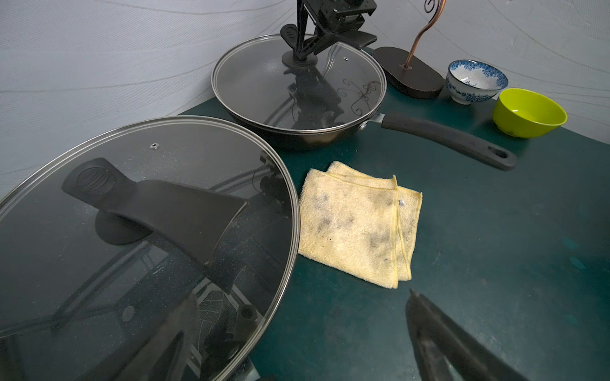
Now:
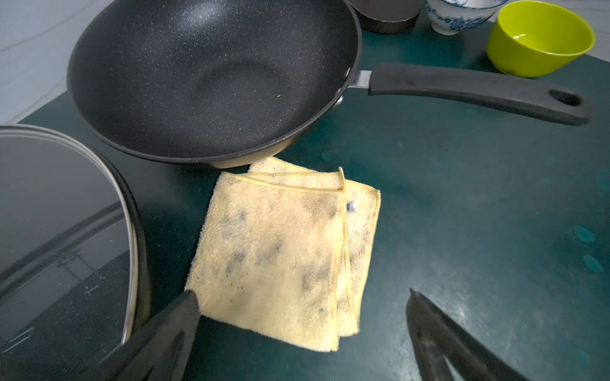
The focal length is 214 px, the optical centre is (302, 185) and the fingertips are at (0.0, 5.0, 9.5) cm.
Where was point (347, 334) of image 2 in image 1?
[404, 278]
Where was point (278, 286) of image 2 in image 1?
[354, 243]
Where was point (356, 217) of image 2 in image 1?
[405, 209]
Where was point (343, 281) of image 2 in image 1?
[399, 245]
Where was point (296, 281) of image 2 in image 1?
[366, 242]
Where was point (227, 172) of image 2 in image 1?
[314, 169]
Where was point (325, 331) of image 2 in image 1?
[390, 271]
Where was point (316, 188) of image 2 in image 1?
[376, 187]
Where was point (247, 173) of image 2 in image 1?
[327, 171]
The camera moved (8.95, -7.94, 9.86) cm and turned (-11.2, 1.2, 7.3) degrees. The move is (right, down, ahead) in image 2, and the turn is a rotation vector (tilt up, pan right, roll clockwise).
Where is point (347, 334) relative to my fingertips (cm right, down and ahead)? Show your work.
Match in image 1: (404, 278)
Lens distortion: small
With the camera's turn undone = (404, 278) rotated by (11.2, -1.2, -7.3) degrees = (401, 219)
Disparity in y = 219 - 334 = -115 px
Pixels from centre = 219 - 185 = 34 px
Depth = (focal length * move down - pixels from centre * move ahead) / disparity = (214 * (-7.94) - 34 * 9.86) / (-115) = (-1699.16 - 335.24) / (-115) = -2034.4 / (-115) = 17.7 cm
Right of the camera ≈ 3.8 cm
Down from the camera ≈ 11.6 cm
Offset = (right, down, depth) - fingertips = (3.8, 11.6, 17.7) - (0.0, 5.0, 9.5) = (3.8, 6.6, 8.2) cm
Between the fingers? no
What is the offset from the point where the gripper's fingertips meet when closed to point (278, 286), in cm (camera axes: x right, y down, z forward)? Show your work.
Match in image 1: (354, 243)
Lens distortion: small
With the camera's turn undone = (354, 243) rotated by (11.2, -1.2, -7.3) degrees = (352, 193)
Disparity in y = 193 - 286 = -93 px
Pixels from centre = 193 - 185 = 8 px
Depth = (focal length * move down - pixels from centre * move ahead) / disparity = (214 * (-7.94) - 8 * 9.86) / (-93) = (-1699.16 - 78.88) / (-93) = -1778.04 / (-93) = 19.1 cm
Right of the camera ≈ -2.1 cm
Down from the camera ≈ 8.5 cm
Offset = (right, down, depth) - fingertips = (-2.1, 8.5, 19.1) - (0.0, 5.0, 9.5) = (-2.1, 3.5, 9.6) cm
Between the fingers? no
